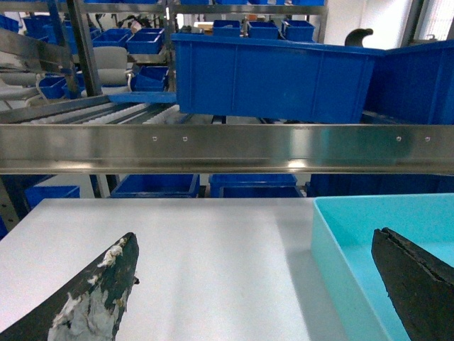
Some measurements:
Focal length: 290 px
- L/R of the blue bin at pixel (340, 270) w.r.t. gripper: Right.
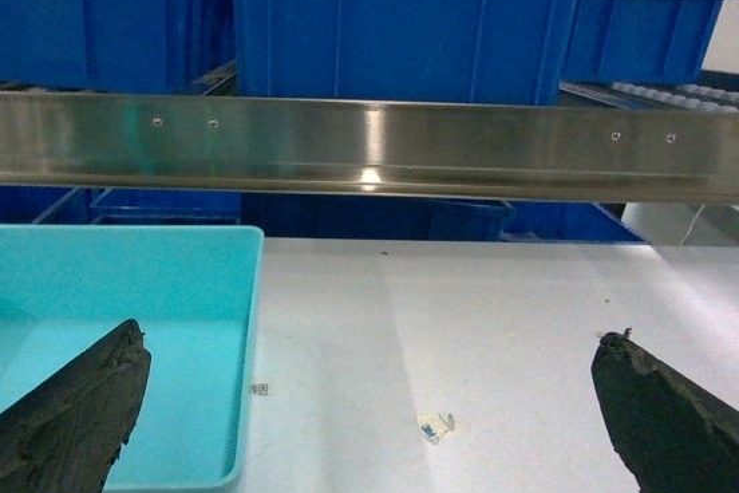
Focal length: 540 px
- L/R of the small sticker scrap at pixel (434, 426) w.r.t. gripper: Right.
